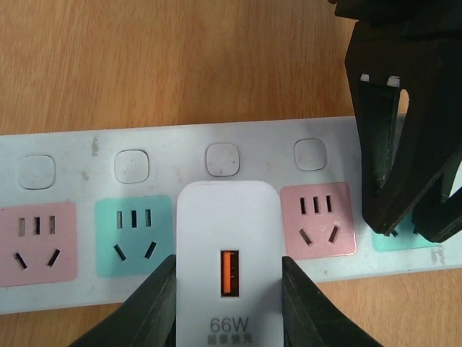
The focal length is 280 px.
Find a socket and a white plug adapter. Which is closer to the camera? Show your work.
Socket: pixel (135, 240), depth ≈ 12.4 cm
White plug adapter: pixel (229, 247), depth ≈ 7.6 cm
Compare the depths: 7.6 < 12.4
Closer: white plug adapter
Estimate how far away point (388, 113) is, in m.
0.120
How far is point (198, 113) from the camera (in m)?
0.167
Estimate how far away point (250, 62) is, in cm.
17.4
